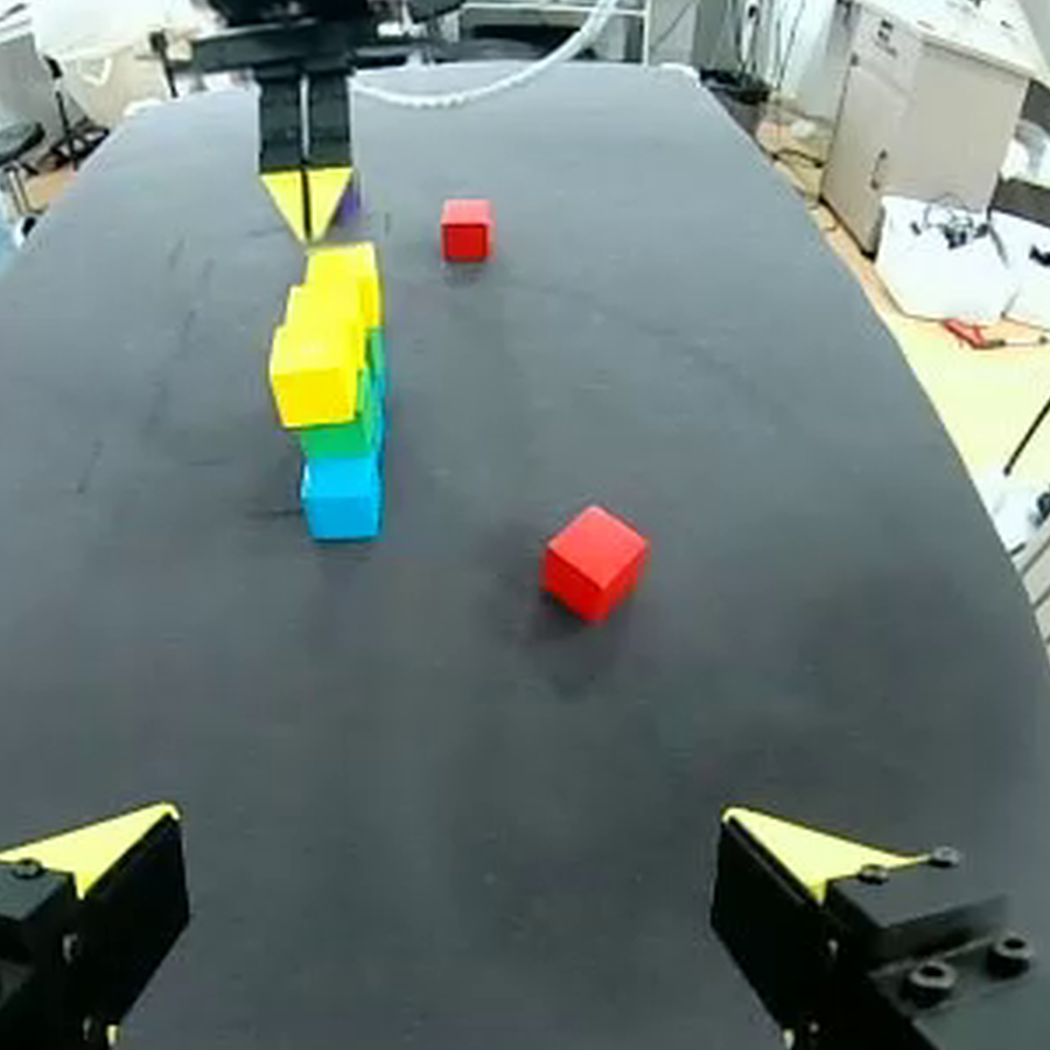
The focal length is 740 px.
Sliding the red cube at (596, 561) over to the yellow cube at (316, 379) would move it in the image in this vertical direction: up.
Carrying the red cube at (596, 561) to the green cube at (348, 439) means a horizontal move to the left in the frame.
The photo shows the red cube at (596, 561), relative to the yellow cube at (316, 379), on the right.
